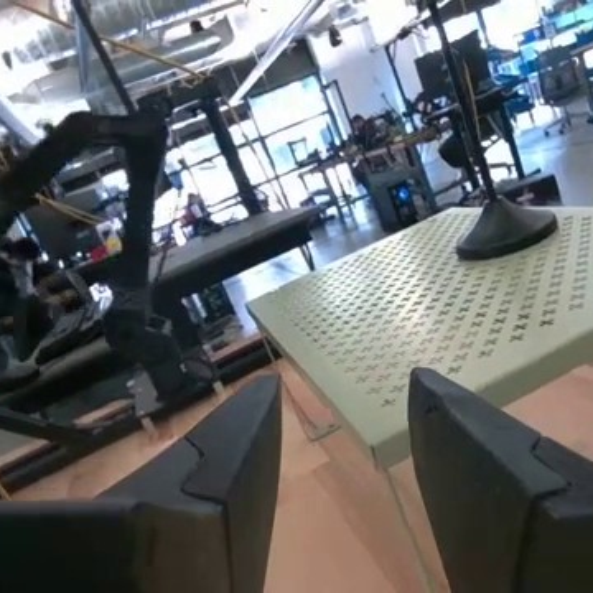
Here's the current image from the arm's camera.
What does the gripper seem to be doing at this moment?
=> Approaching a table with open jaws
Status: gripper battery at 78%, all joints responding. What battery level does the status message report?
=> 78%
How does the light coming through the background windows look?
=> Very bright and overexposed
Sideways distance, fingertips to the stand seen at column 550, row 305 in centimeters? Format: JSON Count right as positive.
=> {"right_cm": 11.1}
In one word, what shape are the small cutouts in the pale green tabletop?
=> Crosses
